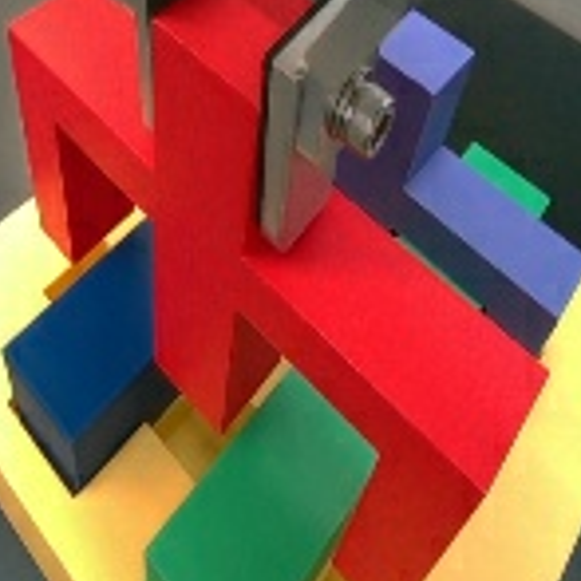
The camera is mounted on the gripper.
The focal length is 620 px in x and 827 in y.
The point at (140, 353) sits 203 mm from the camera.
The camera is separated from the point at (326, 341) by 135 mm.
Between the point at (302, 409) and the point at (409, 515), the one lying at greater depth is the point at (302, 409).
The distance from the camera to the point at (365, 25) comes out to 108 mm.
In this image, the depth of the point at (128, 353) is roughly 202 mm.
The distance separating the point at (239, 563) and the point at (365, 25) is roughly 118 mm.
